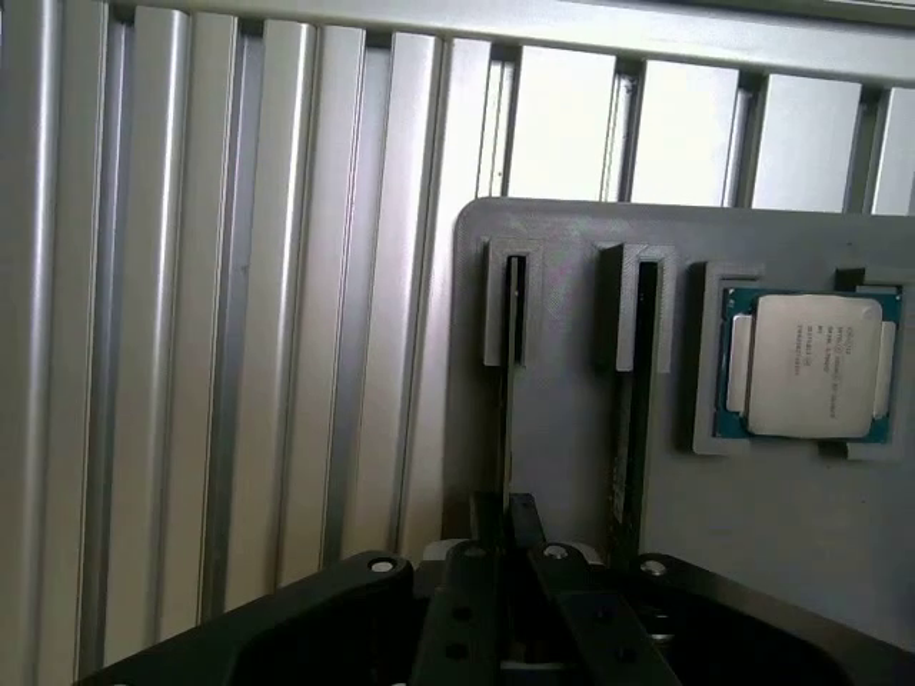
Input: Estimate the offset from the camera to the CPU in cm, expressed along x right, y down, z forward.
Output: (10.2, 0.5, 16.2)
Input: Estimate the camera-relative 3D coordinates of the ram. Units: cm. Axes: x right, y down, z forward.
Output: (1.4, 0.6, 15.1)
